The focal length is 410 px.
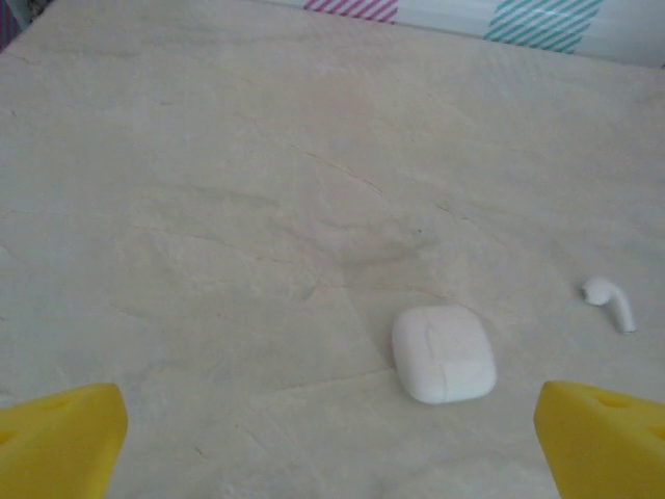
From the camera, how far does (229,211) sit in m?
0.241

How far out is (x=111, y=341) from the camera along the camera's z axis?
193 millimetres

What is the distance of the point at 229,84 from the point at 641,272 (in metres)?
0.303

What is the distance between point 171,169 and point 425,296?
17.1 cm

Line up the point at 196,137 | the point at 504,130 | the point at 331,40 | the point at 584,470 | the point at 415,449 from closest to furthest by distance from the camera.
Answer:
the point at 584,470 < the point at 415,449 < the point at 196,137 < the point at 504,130 < the point at 331,40

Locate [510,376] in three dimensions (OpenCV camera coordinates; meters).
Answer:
(0.091, 0.063, 0.201)

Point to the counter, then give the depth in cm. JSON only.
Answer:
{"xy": [208, 155], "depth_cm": 26.3}

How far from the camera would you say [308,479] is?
0.169 metres

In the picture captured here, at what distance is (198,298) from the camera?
20.8 centimetres

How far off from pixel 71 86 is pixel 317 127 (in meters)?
0.178

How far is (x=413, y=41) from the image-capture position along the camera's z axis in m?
0.360

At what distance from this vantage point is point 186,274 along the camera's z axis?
0.707 feet

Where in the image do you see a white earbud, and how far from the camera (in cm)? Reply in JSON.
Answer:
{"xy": [602, 292], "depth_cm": 22.7}

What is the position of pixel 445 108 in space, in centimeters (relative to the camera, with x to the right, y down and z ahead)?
(9.1, -10.9, 31.2)

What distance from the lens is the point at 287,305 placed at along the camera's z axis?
0.211 meters

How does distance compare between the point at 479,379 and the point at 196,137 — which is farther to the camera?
the point at 196,137

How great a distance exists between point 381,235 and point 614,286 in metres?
0.133

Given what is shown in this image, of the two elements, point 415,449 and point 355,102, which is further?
point 355,102

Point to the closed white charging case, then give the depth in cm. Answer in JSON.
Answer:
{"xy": [444, 353], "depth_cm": 18.3}

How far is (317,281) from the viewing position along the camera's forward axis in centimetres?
22.1
